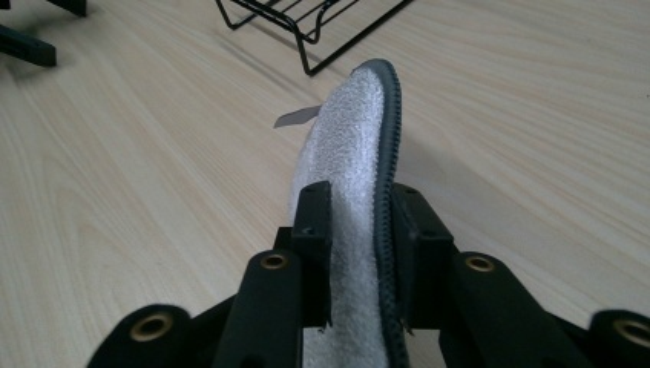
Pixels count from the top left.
Between the spot at (408, 75) and the white slipper @ (348, 144), what's the distance? Answer: 142 millimetres
camera to the spot at (451, 170) longer than camera to the white slipper @ (348, 144)? Answer: Yes
What's the distance from my viewpoint to the spot at (618, 218)? Answer: 158 millimetres
Which is farther from the spot the photo was taken from, the spot at (43, 105) or the spot at (218, 229)? Answer: The spot at (43, 105)
Determine whether the spot at (618, 281) is located at a distance greater than 110 millimetres from the camera. Answer: Yes
Tell me the distance from the camera to the spot at (408, 75). Answer: 231 millimetres
From the camera, how far is the spot at (262, 108)? Answer: 237 millimetres
